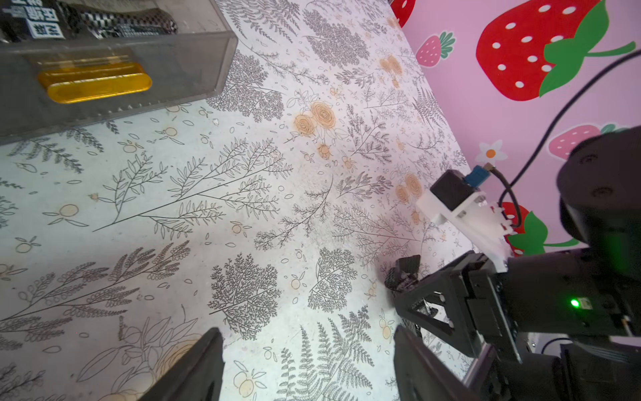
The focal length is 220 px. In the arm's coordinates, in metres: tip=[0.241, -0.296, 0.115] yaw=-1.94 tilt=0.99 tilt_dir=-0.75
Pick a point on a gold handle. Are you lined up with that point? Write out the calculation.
Gold handle: pixel (76, 84)
Spot straight below the gripper: (248, 326)
Gap right in the image ≈ -0.129 m
Gap up in the image ≈ 0.126 m
Image right, in the arm's axes = (cos(yaw), sin(yaw)) = (cos(-1.94), sin(-1.94)) = (-0.361, -0.933)
Image up, in the arm's axes = (-sin(yaw), cos(yaw)) = (0.933, -0.361)
Move = gap right * image right + gap up * image up = -0.129 * (-0.361, -0.933) + 0.126 * (0.933, -0.361) = (0.164, 0.075) m
Target = tip + move = (0.241, -0.296) + (0.164, 0.075) = (0.405, -0.221) m
Distance to move = sqrt(0.164^2 + 0.075^2) = 0.180 m
Lined up (within 0.02 m)? 0.180 >= 0.02, so no
